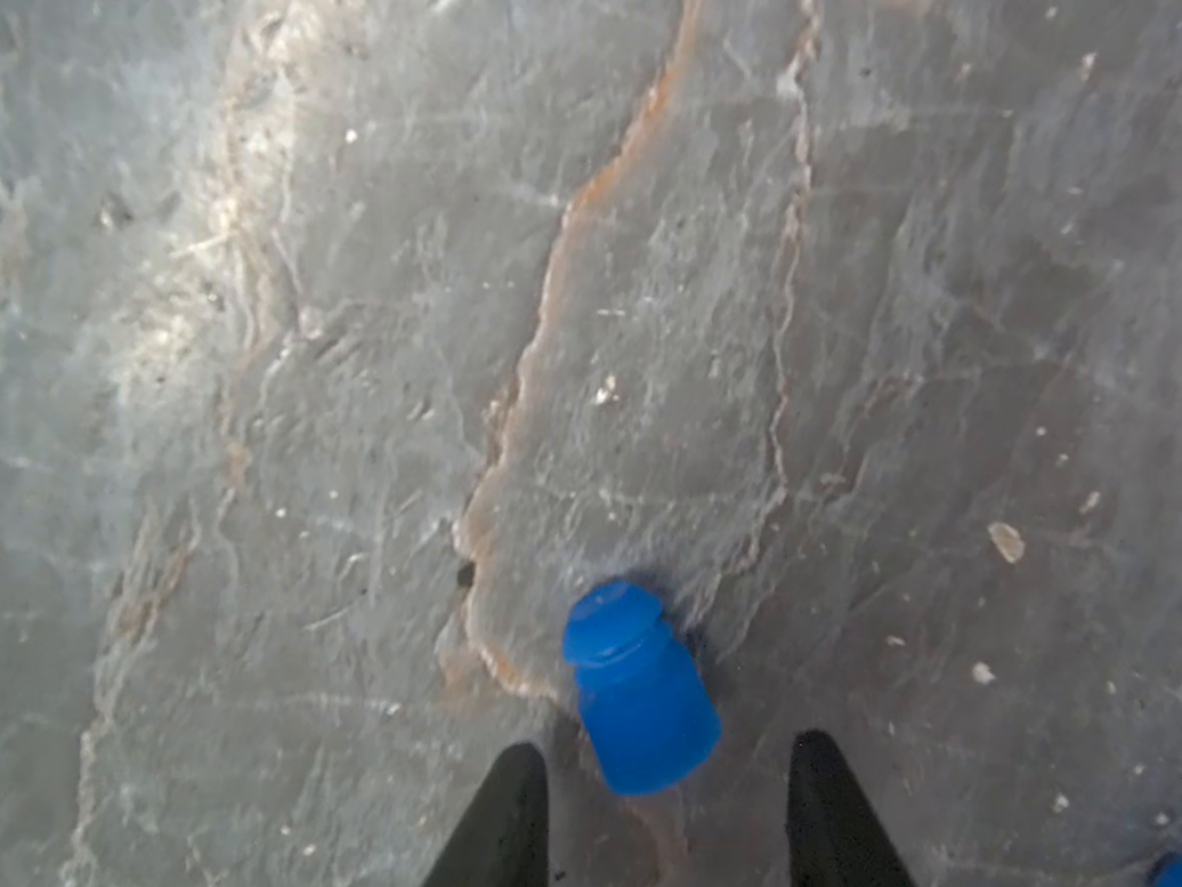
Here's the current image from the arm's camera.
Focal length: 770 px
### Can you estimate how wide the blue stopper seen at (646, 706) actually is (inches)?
I'd put it at 0.6 inches.

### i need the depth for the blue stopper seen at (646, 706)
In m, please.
Maybe 0.095 metres.

